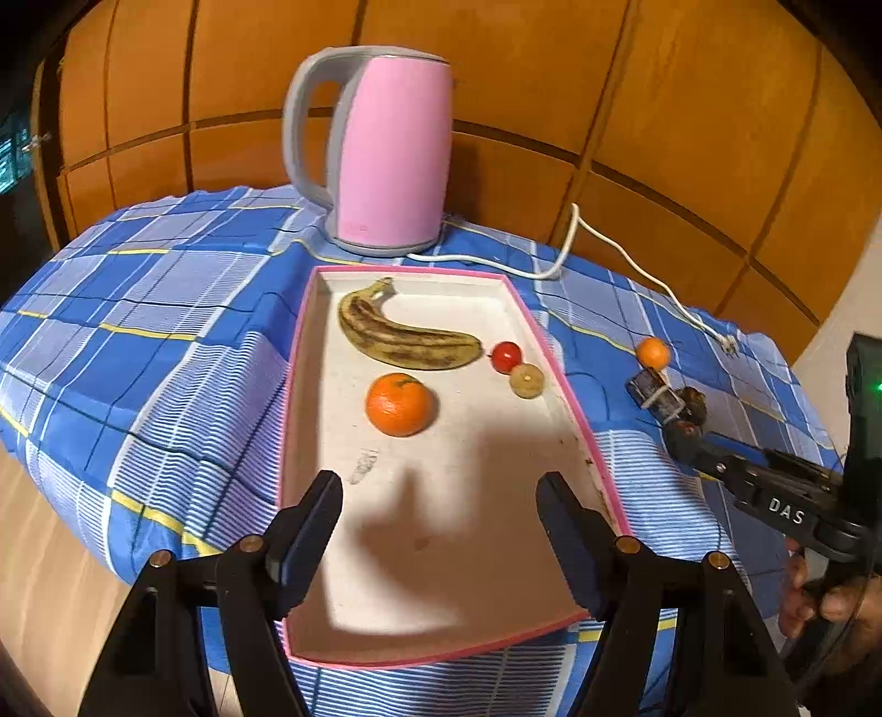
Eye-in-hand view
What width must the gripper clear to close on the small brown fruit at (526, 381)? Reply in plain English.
The real-world width of the small brown fruit at (526, 381) is close to 2.6 centimetres.
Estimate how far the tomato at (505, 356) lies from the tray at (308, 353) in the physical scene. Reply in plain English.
In the real scene, the tray at (308, 353) and the tomato at (505, 356) are separated by 14.7 centimetres, point to point.
